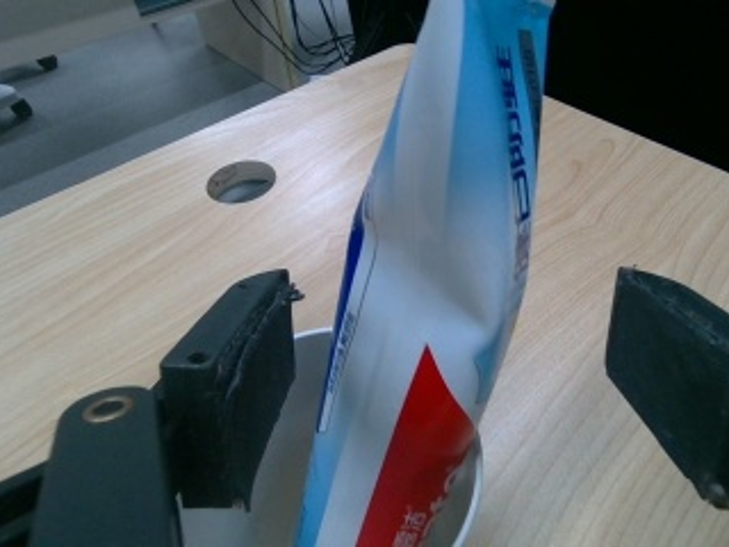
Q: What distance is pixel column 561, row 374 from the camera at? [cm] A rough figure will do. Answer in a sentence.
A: Along the camera's viewing axis, pixel column 561, row 374 is 24 centimetres out.
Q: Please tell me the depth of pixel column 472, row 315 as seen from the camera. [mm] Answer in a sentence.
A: Relative to the camera, pixel column 472, row 315 sits at a depth of 93 millimetres.
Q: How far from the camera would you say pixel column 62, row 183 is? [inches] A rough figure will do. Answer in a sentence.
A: Pixel column 62, row 183 appears at a camera distance of 57 inches.
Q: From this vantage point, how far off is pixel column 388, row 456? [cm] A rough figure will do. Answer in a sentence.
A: Relative to the camera, pixel column 388, row 456 sits at a depth of 11 centimetres.
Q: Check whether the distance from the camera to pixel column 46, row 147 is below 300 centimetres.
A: Yes
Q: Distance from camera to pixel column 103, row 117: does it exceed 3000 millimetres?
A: No
